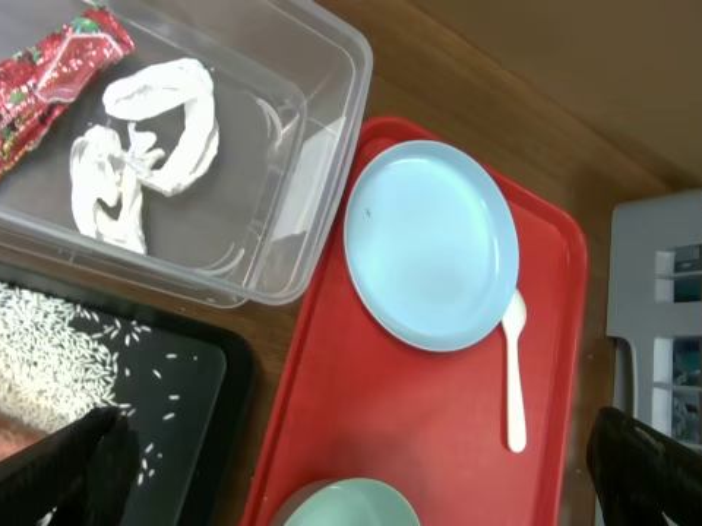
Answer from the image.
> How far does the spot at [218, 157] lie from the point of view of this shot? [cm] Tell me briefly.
Around 35.1 cm.
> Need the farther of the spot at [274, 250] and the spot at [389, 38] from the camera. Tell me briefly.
Looks like the spot at [389, 38].
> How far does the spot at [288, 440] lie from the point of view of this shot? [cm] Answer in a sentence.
The spot at [288, 440] sits about 34.6 cm away.
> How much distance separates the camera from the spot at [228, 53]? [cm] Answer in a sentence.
That's 35.6 cm.
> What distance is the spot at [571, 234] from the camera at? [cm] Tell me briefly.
50.5 cm, roughly.
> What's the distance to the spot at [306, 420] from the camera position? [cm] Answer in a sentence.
I'd say 35.4 cm.
